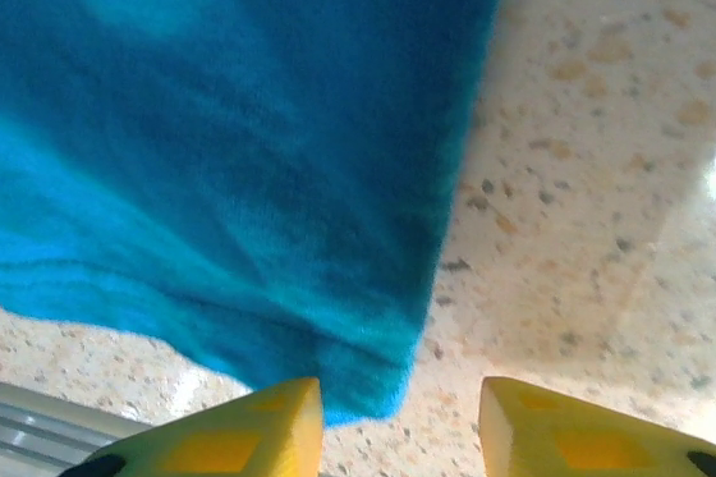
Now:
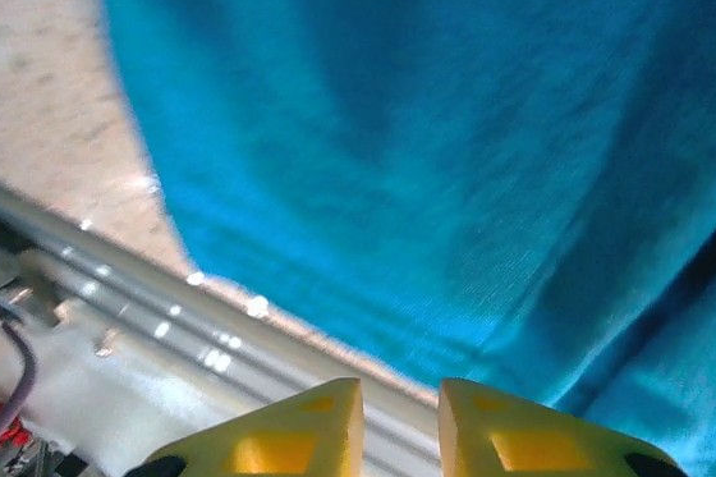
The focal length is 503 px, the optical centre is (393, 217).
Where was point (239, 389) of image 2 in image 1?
out of view
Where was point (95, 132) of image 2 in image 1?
out of view
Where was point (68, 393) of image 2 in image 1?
out of view
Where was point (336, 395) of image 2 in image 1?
on the gripper
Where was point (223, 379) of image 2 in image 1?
hidden
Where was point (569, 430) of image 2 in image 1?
on the gripper
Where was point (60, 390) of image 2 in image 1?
out of view
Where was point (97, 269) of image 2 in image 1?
out of view
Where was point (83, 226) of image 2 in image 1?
out of view
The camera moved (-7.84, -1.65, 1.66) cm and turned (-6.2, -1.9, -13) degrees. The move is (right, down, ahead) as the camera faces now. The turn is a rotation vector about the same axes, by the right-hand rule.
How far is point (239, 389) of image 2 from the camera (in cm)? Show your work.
In image 1: out of view, so can't triangulate
Depth by eye ≈ 22.3 cm
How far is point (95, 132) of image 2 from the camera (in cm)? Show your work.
In image 1: out of view, so can't triangulate
Depth by eye ≈ 14.7 cm
